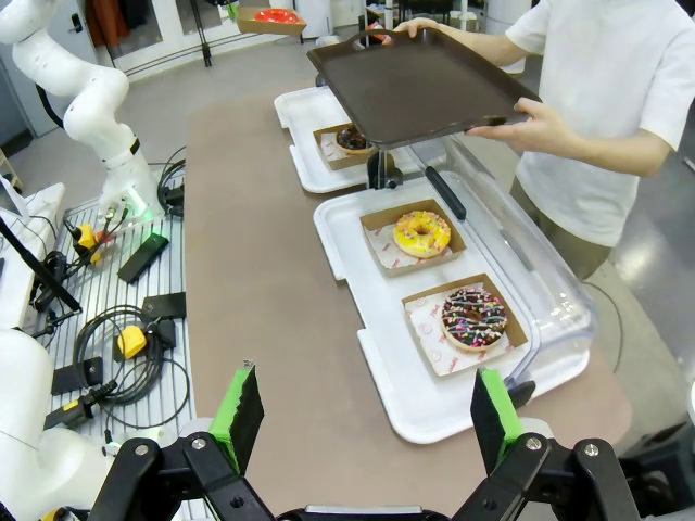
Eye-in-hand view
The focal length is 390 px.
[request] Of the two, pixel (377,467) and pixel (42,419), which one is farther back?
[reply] Pixel (377,467)
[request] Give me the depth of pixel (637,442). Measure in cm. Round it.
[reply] 116 cm
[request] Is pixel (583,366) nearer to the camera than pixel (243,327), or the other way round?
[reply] Pixel (583,366)
